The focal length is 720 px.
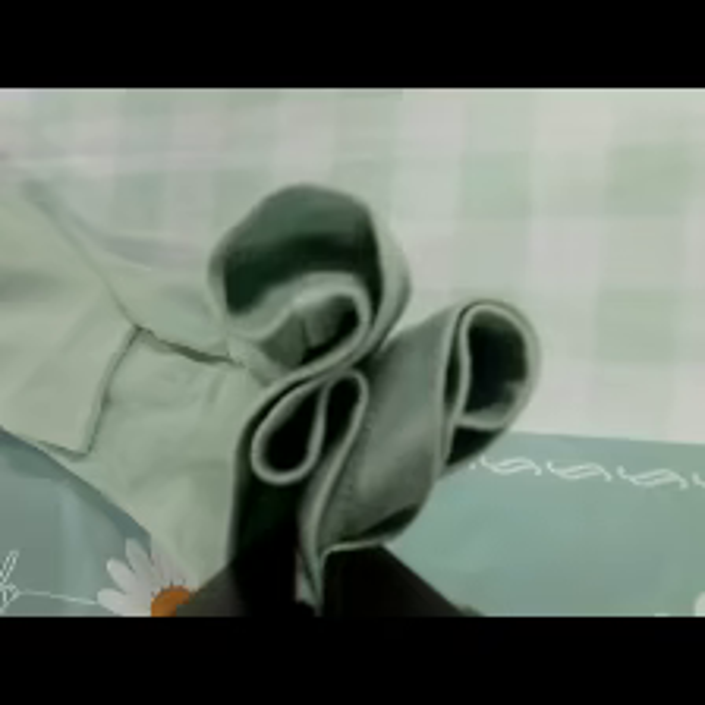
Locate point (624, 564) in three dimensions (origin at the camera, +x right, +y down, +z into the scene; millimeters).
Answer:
(162, 87, 367)

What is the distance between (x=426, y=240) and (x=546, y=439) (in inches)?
5.14

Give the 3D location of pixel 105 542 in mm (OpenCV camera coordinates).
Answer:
(-128, 96, 462)

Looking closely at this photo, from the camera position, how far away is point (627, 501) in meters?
0.369

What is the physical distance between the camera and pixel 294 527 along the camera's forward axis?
7.05 inches

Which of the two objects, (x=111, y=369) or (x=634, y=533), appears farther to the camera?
(x=111, y=369)

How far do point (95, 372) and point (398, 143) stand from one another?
0.236 metres

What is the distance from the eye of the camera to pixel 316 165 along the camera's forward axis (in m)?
0.445

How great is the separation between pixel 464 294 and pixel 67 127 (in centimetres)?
31.1

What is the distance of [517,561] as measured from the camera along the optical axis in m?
0.386

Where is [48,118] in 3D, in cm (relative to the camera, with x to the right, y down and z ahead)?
(-18.5, -19.8, 52.2)

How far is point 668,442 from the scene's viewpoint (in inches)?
14.33

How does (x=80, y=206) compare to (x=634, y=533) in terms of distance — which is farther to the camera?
(x=80, y=206)

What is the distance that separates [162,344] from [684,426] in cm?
30.4

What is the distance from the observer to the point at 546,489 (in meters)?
0.383

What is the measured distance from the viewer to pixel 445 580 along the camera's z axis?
0.399m

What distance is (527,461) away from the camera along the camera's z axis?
388 mm

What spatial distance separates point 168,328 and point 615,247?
266mm

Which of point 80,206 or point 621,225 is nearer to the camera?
point 621,225

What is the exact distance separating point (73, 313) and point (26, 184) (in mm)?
121

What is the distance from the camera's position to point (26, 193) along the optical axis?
1.718 feet
